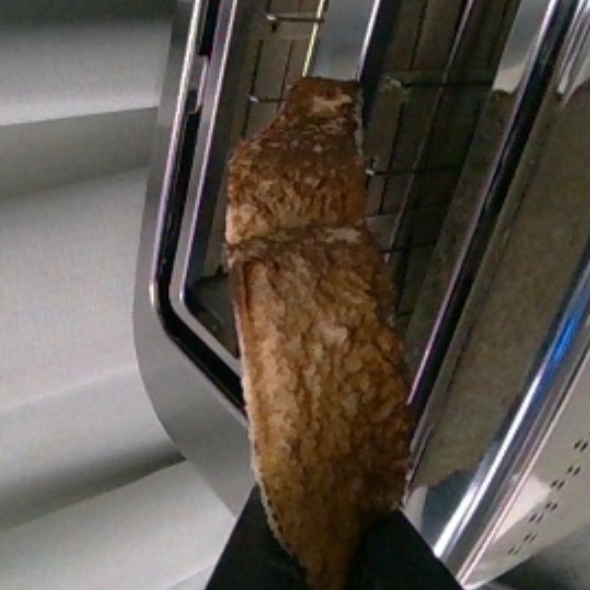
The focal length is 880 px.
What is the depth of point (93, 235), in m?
0.35
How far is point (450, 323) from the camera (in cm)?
19.4
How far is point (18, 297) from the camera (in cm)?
33.6
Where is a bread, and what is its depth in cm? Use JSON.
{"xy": [310, 284], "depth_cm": 8.6}
